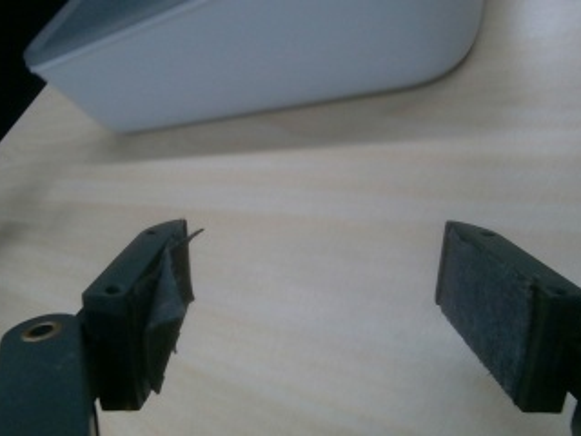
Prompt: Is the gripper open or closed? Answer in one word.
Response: Open

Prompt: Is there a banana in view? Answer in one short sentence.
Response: No, there is no banana in view.

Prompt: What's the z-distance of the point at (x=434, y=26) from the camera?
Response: about 18 centimeters

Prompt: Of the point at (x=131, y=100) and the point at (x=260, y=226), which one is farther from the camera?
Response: the point at (x=131, y=100)

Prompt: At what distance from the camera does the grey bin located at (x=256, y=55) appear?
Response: about 22 centimeters

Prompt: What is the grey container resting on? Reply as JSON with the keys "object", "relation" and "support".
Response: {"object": "grey container", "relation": "on", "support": "light wooden surface"}

